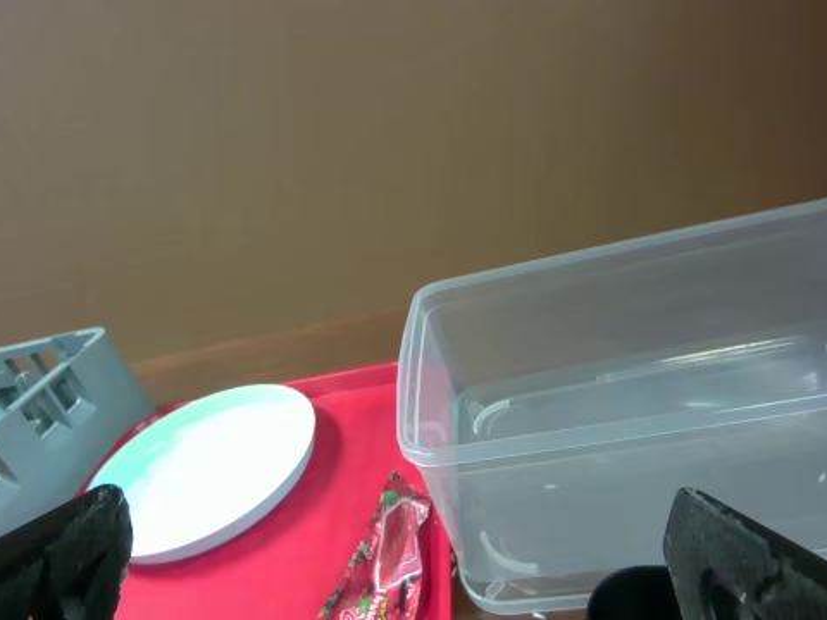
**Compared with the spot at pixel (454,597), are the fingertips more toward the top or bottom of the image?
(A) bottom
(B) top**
(B) top

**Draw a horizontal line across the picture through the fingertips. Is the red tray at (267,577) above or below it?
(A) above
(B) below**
(B) below

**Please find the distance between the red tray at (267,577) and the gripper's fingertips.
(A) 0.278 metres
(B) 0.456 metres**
(A) 0.278 metres

